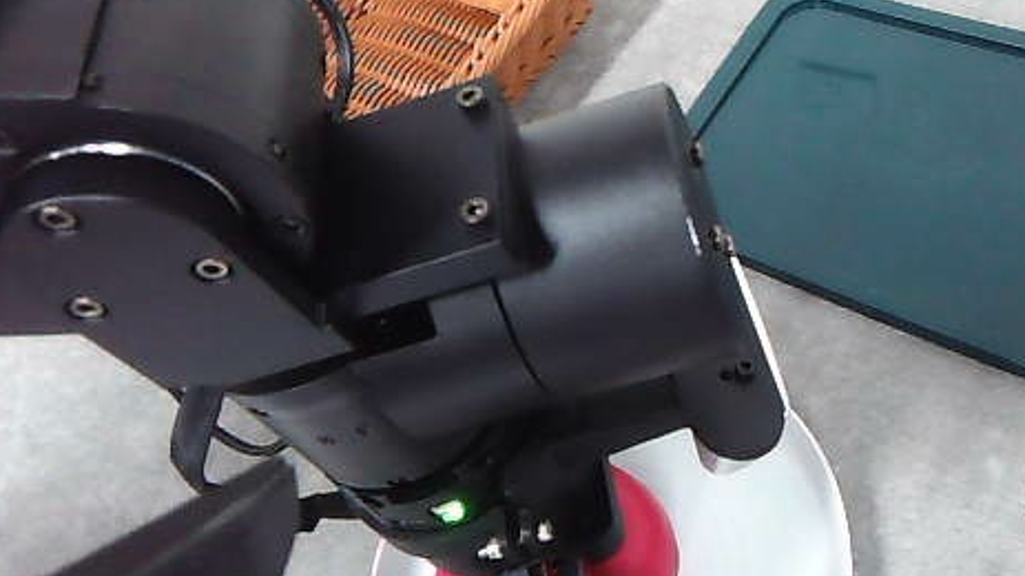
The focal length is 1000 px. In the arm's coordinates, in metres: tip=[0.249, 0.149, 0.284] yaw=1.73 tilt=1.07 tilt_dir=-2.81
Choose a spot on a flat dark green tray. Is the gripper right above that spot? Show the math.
Flat dark green tray: at (1023, 196)
Spot straight below the gripper: below the image
Offset right in the image ≈ 0.086 m
Offset up in the image ≈ 0.231 m
Image right, in the arm's axes = (cos(yaw), sin(yaw)) = (cos(1.73), sin(1.73)) = (-0.159, 0.987)
Image up, in the arm's axes = (-sin(yaw), cos(yaw)) = (-0.987, -0.159)
Move = offset right · image right + offset up · image up = 0.086 · (-0.159, 0.987) + 0.231 · (-0.987, -0.159) = (-0.242, 0.048) m
New position = tip + move = (0.249, 0.149) + (-0.242, 0.048) = (0.007, 0.197) m
Distance to move = √((-0.242)² + 0.048²) = 0.247 m
Lined up (within 0.02 m)? 0.247 ≥ 0.02, so no
